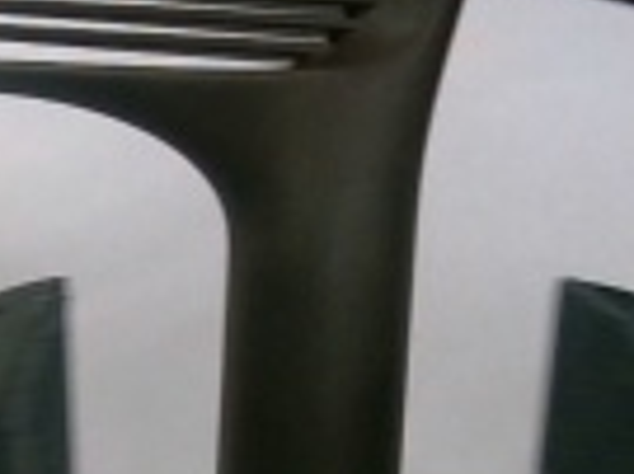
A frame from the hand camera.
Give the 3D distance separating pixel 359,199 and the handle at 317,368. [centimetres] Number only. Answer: 1.4
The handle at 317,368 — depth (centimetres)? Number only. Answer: 8.2
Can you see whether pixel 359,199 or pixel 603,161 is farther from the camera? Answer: pixel 603,161
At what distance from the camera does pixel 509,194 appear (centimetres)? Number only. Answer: 34.2
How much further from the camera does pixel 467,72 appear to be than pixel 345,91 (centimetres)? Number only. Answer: 33.9
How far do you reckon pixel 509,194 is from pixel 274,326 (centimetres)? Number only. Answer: 26.8
